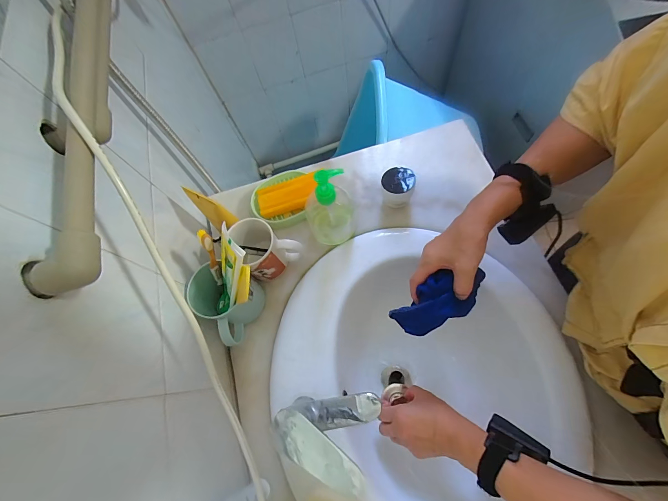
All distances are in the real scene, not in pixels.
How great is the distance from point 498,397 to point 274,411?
1.251 feet

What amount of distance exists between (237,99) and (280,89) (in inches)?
6.61

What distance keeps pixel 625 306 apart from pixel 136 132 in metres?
0.664

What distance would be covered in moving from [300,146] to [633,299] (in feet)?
4.377

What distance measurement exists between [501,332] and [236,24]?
1.064 m

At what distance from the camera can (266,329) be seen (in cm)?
52.3

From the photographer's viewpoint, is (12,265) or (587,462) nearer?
(12,265)

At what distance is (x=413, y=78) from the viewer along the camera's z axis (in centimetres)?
124.5

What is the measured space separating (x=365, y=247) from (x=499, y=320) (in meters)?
0.269

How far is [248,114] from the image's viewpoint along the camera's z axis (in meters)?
1.204

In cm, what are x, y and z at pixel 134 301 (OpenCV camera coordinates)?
(-22.6, 5.8, 34.0)

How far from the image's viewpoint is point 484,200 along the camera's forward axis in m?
0.364

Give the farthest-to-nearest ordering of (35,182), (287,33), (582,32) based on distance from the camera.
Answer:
(287,33) > (582,32) > (35,182)

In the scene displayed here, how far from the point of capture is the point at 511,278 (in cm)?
50.6

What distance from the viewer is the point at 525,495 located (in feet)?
1.031

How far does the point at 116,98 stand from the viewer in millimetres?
443

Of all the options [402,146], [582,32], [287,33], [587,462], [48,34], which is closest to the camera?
[48,34]

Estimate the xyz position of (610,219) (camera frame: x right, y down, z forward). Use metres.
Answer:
(0.302, -0.034, 0.328)

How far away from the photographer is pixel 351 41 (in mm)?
1066

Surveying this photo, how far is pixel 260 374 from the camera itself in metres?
0.505

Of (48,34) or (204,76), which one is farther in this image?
(204,76)

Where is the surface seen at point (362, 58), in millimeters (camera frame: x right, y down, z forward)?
(108, -718, 1123)

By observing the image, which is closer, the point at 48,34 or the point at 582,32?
the point at 48,34
